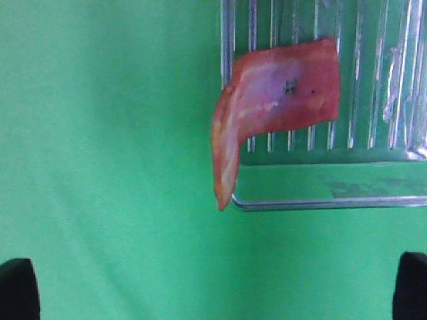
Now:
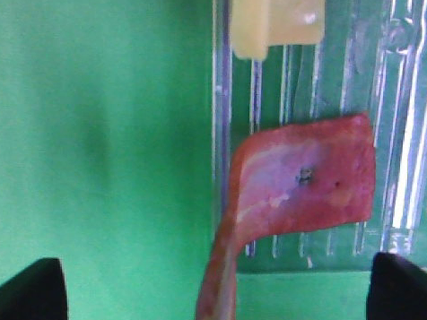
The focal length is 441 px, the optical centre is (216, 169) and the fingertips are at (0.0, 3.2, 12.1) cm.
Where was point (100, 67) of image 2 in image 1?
[141, 8]
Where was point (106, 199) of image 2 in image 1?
[146, 106]
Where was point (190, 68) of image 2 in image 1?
[205, 7]
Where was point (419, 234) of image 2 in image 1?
[377, 133]
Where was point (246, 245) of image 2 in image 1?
[247, 139]
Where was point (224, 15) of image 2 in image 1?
out of view
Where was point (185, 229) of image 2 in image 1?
[202, 131]
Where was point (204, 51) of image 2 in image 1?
out of view
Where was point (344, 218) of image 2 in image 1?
[318, 118]
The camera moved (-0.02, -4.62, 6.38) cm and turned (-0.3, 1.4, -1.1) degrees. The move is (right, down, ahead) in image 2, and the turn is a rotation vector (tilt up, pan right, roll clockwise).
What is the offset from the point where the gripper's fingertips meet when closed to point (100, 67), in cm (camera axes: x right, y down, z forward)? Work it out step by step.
In image 1: (141, 8)
Lens distortion: small
Without the rotation = (141, 8) rotated by (0.3, -1.4, 1.1) degrees = (133, 3)
Parallax in y = 3 - 67 = -64 px
Pixels from centre = 3 - 169 = -166 px
Depth = (focal length · move down - pixels from centre · move ahead) / parallax = (441 · (-4.62) - (-166) · 6.38) / (-64) = (-2037.42 - (-1059.08)) / (-64) = -978.34 / (-64) = 15.3 cm
Right of the camera = (x - centre x) · depth / focal length = (100 - 216) · 15.3 / 441 = -4.0 cm
Down from the camera = (y - centre y) · depth / focal length = (67 - 169) · 15.3 / 441 = -3.5 cm
Offset = (right, down, depth) - fingertips = (-4.0, -3.5, 15.3) - (0.0, 3.2, 12.1) = (-4.0, -6.7, 3.2) cm
Between the fingers? no
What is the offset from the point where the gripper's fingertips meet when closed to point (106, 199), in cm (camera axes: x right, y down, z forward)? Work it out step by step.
In image 1: (146, 106)
Lens distortion: small
Without the rotation = (146, 106) rotated by (0.3, -1.4, 1.1) degrees = (136, 102)
Parallax in y = 102 - 199 = -97 px
Pixels from centre = 102 - 169 = -67 px
Depth = (focal length · move down - pixels from centre · move ahead) / parallax = (441 · (-4.62) - (-67) · 6.38) / (-97) = (-2037.42 - (-427.46)) / (-97) = -1609.96 / (-97) = 16.6 cm
Right of the camera = (x - centre x) · depth / focal length = (106 - 216) · 16.6 / 441 = -4.1 cm
Down from the camera = (y - centre y) · depth / focal length = (199 - 169) · 16.6 / 441 = 1.1 cm
Offset = (right, down, depth) - fingertips = (-4.1, 1.1, 16.6) - (0.0, 3.2, 12.1) = (-4.1, -2.1, 4.5) cm
Between the fingers? no
